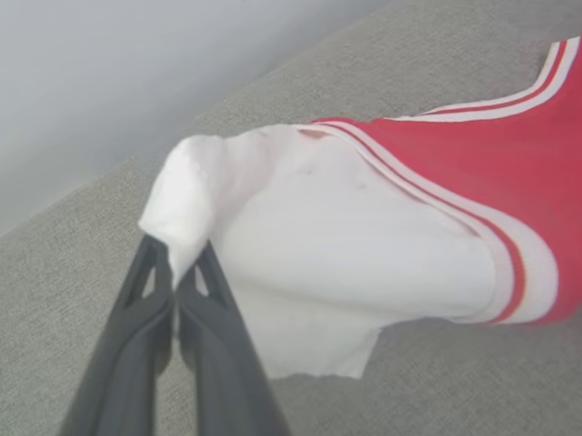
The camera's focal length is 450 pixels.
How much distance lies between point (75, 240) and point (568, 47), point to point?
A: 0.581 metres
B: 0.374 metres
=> B: 0.374 metres
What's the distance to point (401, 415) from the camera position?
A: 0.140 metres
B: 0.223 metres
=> B: 0.223 metres
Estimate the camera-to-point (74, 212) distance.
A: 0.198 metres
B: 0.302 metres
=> B: 0.302 metres
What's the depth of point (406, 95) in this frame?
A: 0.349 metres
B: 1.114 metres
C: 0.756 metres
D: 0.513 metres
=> A: 0.349 metres
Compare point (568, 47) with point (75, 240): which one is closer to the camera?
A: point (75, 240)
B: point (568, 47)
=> A: point (75, 240)
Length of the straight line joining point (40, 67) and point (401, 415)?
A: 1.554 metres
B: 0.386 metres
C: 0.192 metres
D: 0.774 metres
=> B: 0.386 metres
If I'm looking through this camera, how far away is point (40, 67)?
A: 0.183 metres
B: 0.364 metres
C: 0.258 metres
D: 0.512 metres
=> B: 0.364 metres
